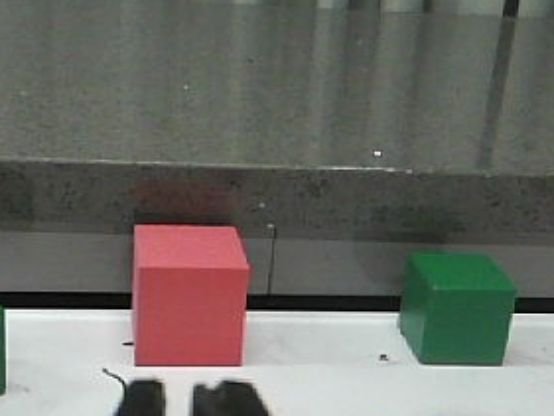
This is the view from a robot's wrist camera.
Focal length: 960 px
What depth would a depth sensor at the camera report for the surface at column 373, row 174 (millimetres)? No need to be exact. approx. 574 mm
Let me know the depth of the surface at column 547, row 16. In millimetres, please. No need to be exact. approx. 1202 mm
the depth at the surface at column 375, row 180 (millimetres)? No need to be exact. approx. 575 mm
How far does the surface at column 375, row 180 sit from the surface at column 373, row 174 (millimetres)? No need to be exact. approx. 4 mm
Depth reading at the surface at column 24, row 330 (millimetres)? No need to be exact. approx. 543 mm
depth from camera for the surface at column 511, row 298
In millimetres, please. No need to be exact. approx. 543 mm
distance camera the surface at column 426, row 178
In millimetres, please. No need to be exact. approx. 580 mm
